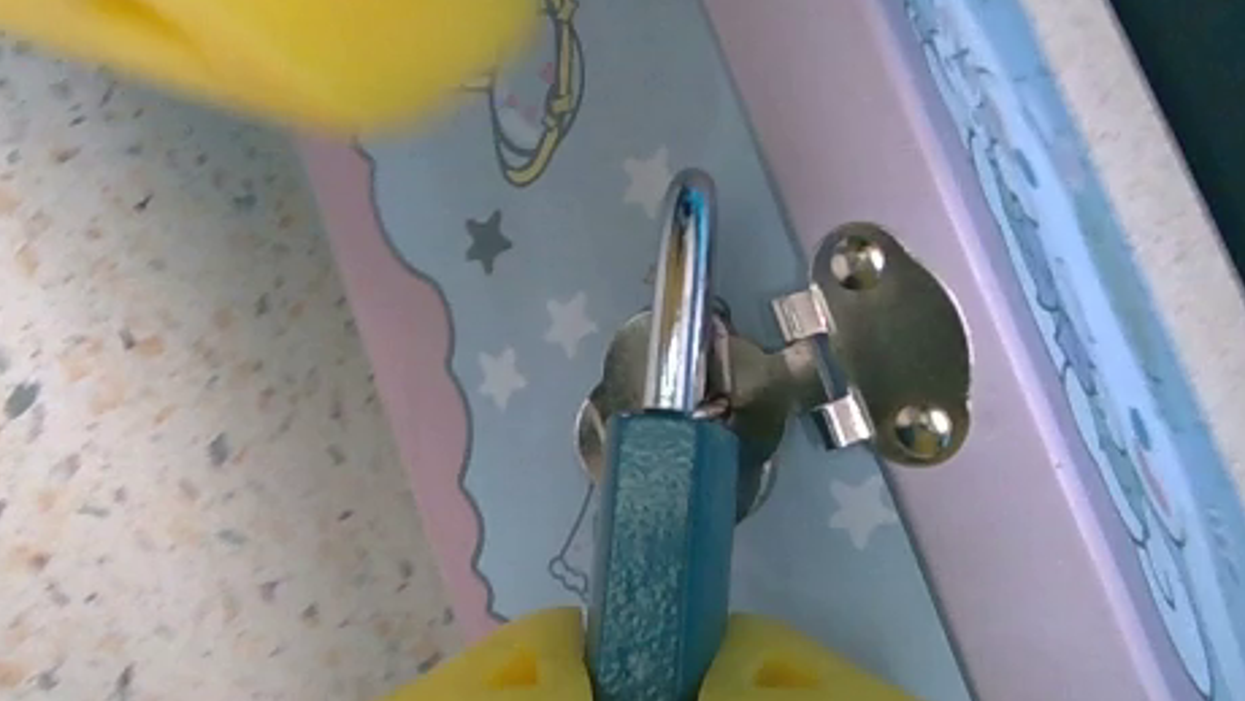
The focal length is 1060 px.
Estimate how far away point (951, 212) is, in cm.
9.6
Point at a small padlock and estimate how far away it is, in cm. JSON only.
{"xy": [667, 502], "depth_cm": 8.1}
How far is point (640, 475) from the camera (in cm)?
8.2
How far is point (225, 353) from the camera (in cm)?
15.7
